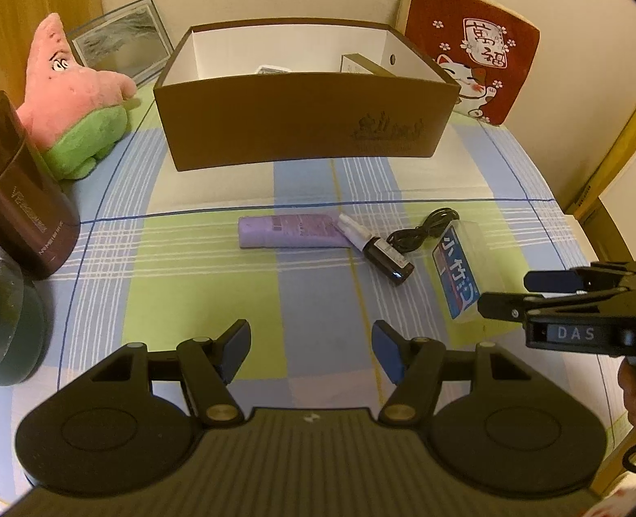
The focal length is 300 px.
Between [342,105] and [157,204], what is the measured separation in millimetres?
232

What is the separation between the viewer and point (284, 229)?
0.907ft

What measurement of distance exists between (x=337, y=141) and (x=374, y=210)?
0.312 ft

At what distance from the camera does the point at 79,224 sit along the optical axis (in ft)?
0.90

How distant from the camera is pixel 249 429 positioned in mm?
55

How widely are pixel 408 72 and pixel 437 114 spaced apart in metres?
0.14

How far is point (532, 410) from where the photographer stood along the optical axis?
2.05 inches

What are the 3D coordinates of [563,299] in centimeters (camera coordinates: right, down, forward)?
(13.6, 2.4, 12.6)

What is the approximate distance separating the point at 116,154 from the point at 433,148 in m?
0.44

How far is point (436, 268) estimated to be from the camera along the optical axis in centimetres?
29.6

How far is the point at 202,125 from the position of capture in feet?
0.93

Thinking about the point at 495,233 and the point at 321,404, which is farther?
the point at 495,233

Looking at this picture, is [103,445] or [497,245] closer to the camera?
[103,445]

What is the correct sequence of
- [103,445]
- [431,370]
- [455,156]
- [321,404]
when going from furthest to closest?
1. [455,156]
2. [321,404]
3. [431,370]
4. [103,445]

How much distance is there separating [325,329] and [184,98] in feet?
0.85

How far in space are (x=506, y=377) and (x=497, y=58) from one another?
0.52 meters

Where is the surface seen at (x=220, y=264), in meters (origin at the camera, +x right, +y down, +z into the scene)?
(-0.092, 0.006, 0.275)

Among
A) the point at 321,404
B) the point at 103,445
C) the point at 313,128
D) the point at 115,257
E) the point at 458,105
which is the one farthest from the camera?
the point at 458,105

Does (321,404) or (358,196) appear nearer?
(321,404)

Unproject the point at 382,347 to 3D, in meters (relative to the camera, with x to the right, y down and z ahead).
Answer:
(0.027, 0.037, 0.121)

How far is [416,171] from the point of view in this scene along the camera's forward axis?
370 mm

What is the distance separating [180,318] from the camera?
243 mm

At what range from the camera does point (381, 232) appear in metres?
0.31
